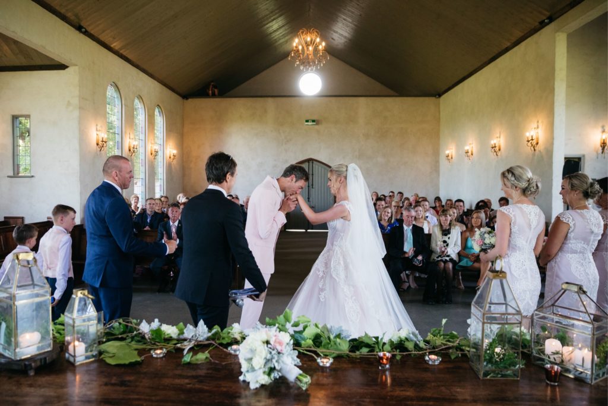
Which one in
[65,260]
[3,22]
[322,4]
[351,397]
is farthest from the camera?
[322,4]

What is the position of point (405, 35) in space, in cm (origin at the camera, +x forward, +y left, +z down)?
(1152, -255, -420)

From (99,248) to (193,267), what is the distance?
774mm

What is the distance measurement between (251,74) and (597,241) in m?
14.5

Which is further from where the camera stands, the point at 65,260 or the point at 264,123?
the point at 264,123

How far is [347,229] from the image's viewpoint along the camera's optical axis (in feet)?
13.6

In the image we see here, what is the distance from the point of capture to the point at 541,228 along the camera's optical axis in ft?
11.2

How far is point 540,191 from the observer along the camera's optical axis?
28.4ft

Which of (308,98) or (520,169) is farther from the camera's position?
(308,98)

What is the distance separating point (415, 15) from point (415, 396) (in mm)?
10117

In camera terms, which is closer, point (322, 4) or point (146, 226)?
point (146, 226)

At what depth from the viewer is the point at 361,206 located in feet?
13.6

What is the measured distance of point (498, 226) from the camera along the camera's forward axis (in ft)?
10.9

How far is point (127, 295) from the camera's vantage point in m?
3.11

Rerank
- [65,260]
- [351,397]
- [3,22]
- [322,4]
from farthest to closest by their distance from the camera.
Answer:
[322,4] > [3,22] > [65,260] > [351,397]

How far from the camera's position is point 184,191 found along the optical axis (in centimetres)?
1638

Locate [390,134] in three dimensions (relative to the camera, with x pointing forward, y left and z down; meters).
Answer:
(16.09, -3.03, -2.41)

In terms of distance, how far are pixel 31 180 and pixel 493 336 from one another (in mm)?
9747

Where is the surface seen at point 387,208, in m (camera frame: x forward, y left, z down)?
(8.16, -1.48, 0.11)

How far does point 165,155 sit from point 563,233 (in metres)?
12.9

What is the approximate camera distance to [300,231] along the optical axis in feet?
53.4

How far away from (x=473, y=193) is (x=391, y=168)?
13.2 ft

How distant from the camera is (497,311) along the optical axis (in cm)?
160
